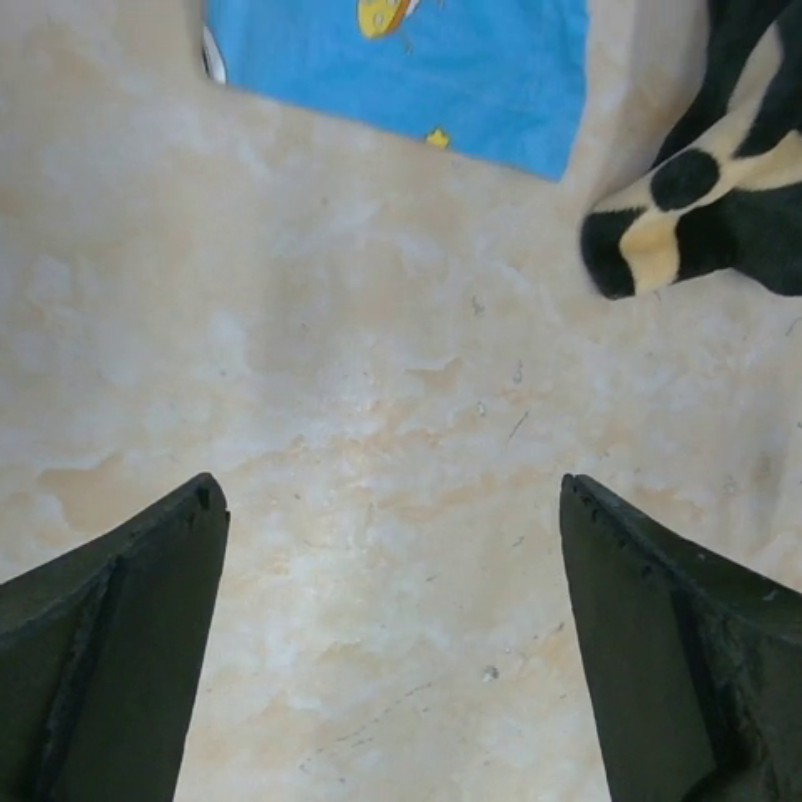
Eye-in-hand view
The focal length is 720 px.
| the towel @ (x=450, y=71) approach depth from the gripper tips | 224 millimetres |
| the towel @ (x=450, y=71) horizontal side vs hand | Right |
